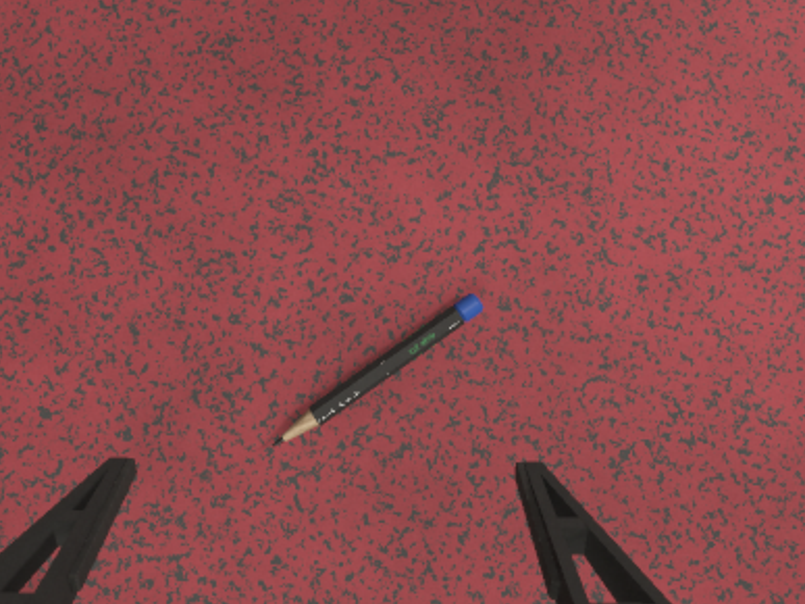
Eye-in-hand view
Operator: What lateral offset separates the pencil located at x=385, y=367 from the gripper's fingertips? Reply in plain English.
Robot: 0.6 inches to the right or so.
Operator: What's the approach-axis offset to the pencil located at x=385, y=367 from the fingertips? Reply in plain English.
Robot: Roughly 3.1 inches.
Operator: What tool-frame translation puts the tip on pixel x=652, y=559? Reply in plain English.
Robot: 4.3 inches to the right, 3.6 inches down and 2.3 inches forward from the fingertips.
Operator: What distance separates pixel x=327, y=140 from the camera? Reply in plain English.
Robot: Its depth is about 9.0 inches.
